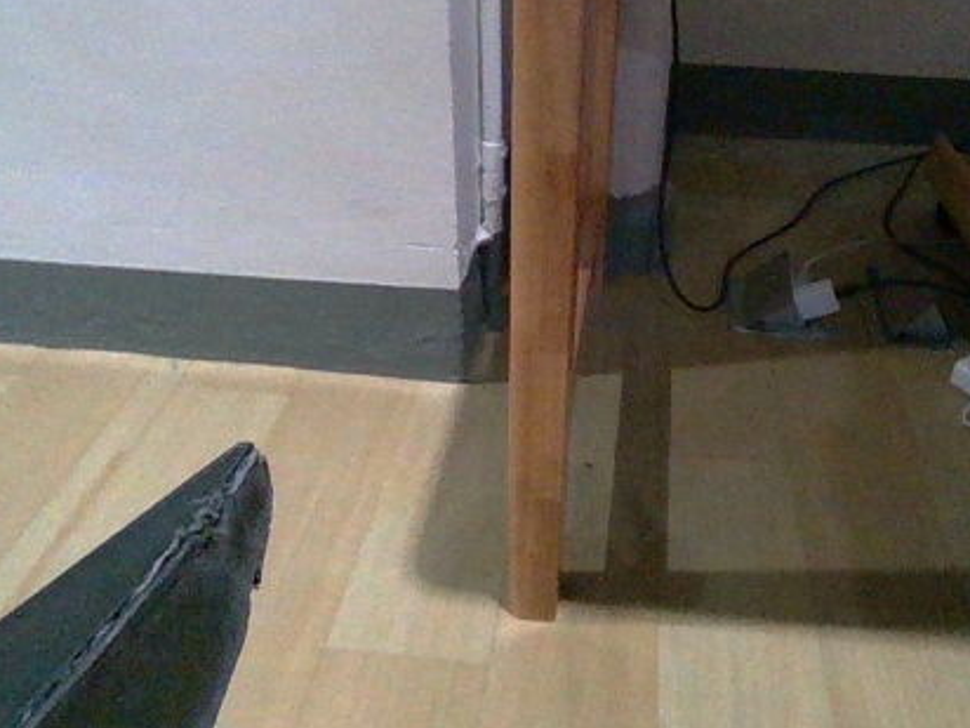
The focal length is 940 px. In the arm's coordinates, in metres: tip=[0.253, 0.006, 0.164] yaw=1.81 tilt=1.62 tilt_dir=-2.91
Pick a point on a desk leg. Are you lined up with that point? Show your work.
Desk leg: at (552, 184)
Going straight down, the gripper lands: below the image
Offset right in the image ≈ -0.006 m
Offset up in the image ≈ 0.389 m
Image right, in the arm's axes = (cos(yaw), sin(yaw)) = (cos(1.81), sin(1.81)) = (-0.237, 0.972)
Image up, in the arm's axes = (-sin(yaw), cos(yaw)) = (-0.972, -0.237)
Move = offset right × image right + offset up × image up = -0.006 × (-0.237, 0.972) + 0.389 × (-0.972, -0.237) = (-0.377, -0.098) m
Target = tip + move = (0.253, 0.006) + (-0.377, -0.098) = (-0.124, -0.092) m
Length of the move = √((-0.377)² + (-0.098)²) = 0.390 m
Lined up (within 0.02 m)? 0.390 ≥ 0.02, so no
